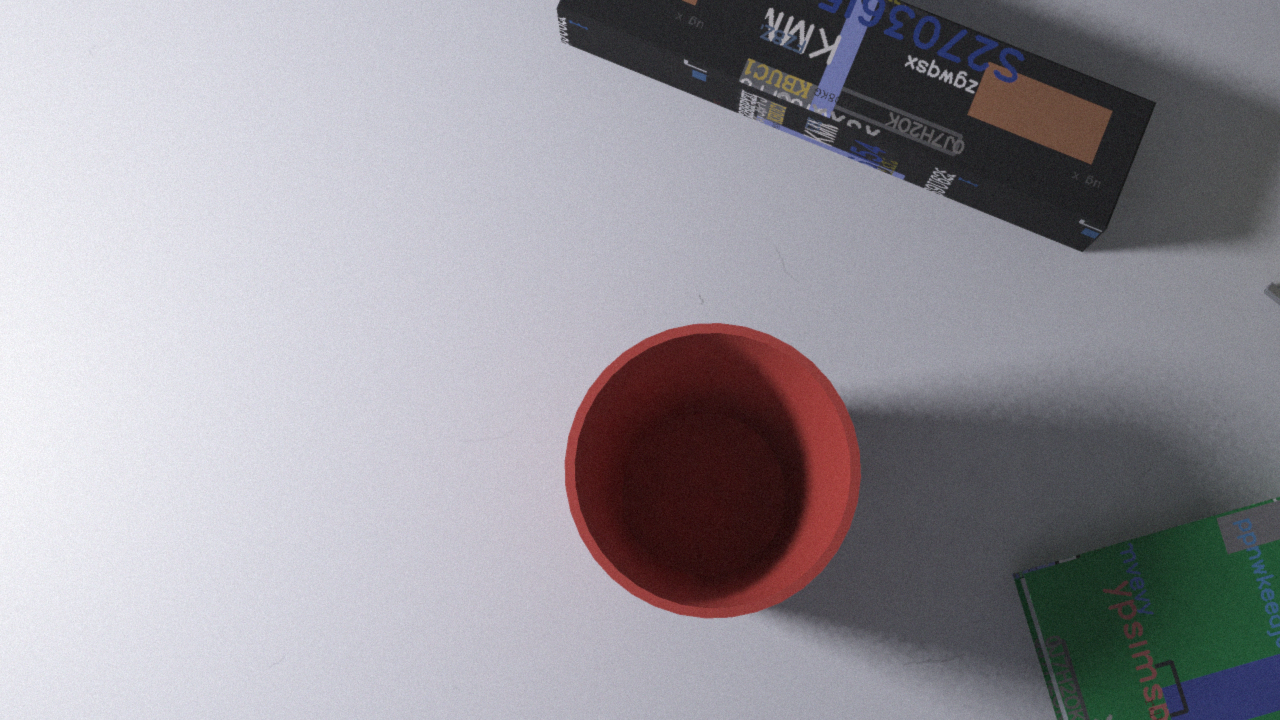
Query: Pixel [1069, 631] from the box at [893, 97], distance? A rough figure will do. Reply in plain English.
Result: Somewhere around 0.18 m.
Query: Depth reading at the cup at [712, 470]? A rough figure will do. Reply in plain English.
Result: That's 0.73 m.
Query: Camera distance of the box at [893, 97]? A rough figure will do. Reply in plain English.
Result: Looks like 0.71 m.
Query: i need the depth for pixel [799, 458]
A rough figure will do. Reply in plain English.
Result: 0.70 m from the camera.
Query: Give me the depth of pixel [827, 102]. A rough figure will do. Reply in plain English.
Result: I'd estimate 0.71 m.
